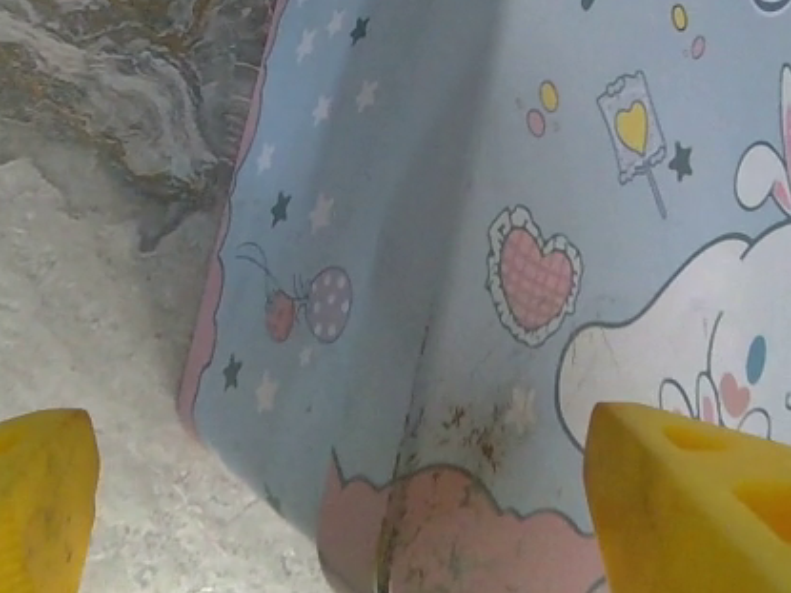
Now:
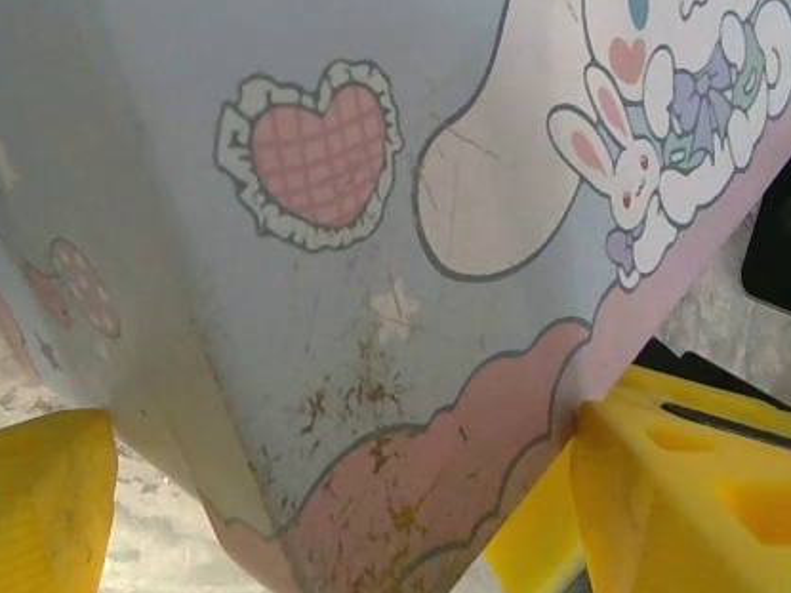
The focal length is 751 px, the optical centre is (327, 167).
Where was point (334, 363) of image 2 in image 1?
moved
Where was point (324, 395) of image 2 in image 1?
moved
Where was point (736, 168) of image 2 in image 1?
out of view
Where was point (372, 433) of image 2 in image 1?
moved
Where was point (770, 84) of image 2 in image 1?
out of view
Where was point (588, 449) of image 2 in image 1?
on the gripper
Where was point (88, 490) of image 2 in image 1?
on the gripper
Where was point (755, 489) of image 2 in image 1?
on the gripper
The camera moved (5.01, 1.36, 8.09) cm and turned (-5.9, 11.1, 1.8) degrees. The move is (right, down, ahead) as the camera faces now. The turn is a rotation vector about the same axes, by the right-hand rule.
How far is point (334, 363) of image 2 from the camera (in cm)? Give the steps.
In image 1: it moved, so can't triangulate
Depth: about 6.5 cm
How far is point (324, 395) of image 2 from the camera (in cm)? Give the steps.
In image 1: it moved, so can't triangulate
Depth: about 6.5 cm
